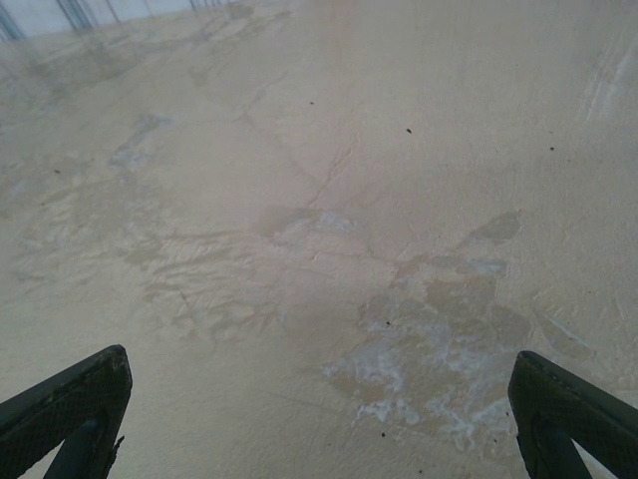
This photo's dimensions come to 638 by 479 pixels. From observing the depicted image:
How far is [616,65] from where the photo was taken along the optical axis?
24.3 cm

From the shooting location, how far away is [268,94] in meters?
0.285

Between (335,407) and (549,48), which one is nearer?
(335,407)

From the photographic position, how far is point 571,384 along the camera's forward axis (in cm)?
7.2

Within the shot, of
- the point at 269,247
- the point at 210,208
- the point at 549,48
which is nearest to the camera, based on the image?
the point at 269,247

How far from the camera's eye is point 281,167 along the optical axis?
0.769 feet

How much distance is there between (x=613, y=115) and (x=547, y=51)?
0.074 meters

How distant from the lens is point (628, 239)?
17.0 centimetres

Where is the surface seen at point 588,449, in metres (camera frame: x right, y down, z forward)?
(0.047, 0.037, 0.067)

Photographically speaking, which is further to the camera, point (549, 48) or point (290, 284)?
point (549, 48)

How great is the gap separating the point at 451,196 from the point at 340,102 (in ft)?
0.356

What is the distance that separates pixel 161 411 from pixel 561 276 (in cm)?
17.4

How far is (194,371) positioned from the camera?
0.165 meters

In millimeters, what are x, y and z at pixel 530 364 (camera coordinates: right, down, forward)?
(46, 27, 83)

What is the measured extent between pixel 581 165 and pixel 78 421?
23.2 centimetres

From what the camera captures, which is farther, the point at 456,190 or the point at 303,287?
the point at 456,190

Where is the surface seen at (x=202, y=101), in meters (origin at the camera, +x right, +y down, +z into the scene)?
(-0.085, -0.102, 0.293)

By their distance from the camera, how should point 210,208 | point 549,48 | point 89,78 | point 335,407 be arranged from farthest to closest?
point 89,78 → point 549,48 → point 210,208 → point 335,407

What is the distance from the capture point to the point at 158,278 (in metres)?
0.198

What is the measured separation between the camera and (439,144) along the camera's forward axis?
0.739ft

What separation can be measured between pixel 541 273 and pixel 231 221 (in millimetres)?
152

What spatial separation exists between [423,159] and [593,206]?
0.085 m

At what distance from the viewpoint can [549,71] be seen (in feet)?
0.820
